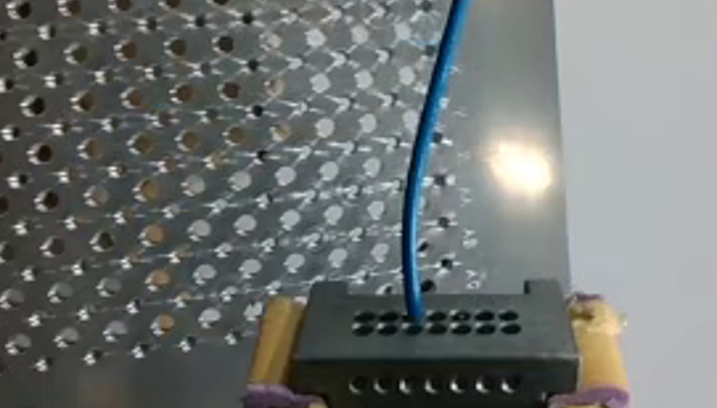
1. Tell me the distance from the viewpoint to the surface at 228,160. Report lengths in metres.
Around 0.360 meters
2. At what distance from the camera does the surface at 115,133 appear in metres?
Around 0.354 meters
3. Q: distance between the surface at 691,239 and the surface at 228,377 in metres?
Around 0.240 meters
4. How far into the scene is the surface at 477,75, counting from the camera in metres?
Around 0.367 meters
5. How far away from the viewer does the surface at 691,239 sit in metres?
Around 0.399 meters
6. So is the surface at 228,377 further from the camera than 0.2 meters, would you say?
Yes
